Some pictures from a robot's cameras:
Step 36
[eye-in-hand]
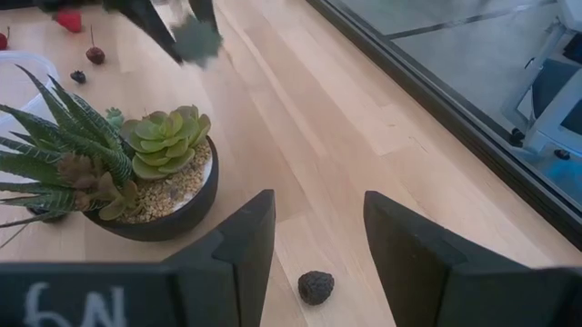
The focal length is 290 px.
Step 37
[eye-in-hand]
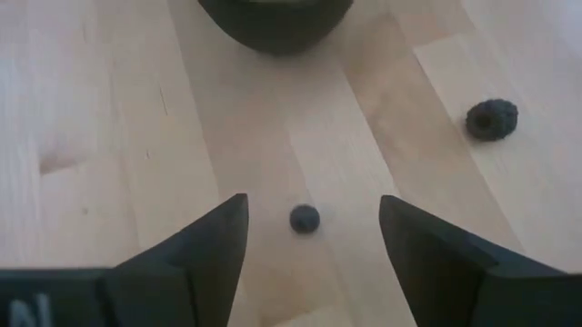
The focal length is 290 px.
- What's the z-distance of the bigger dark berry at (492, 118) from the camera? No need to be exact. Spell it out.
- Six inches.
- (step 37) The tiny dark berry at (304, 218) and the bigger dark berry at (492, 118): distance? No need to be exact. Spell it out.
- Five inches.
